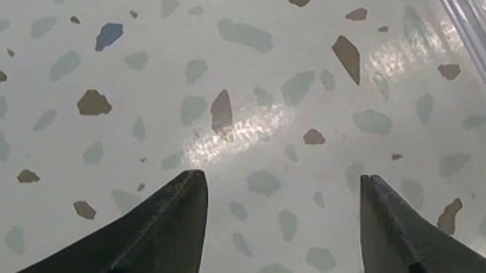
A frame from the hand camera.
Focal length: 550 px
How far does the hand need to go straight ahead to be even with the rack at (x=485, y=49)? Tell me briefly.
12.4 cm from the fingertips.
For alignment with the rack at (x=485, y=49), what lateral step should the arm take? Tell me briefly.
Approximately 9.9 cm right.
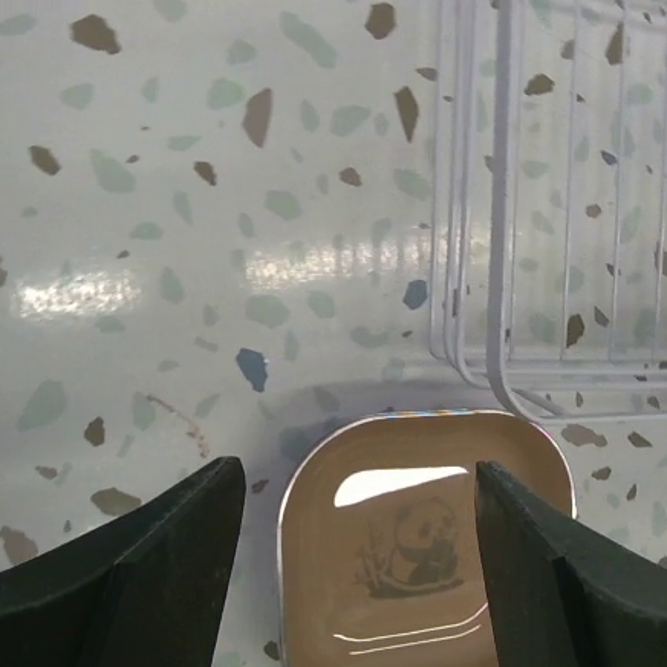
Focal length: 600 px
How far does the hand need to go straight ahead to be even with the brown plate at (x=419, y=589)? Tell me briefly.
3.9 cm from the fingertips.
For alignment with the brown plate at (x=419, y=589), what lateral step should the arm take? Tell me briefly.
Approximately 2.3 cm right.
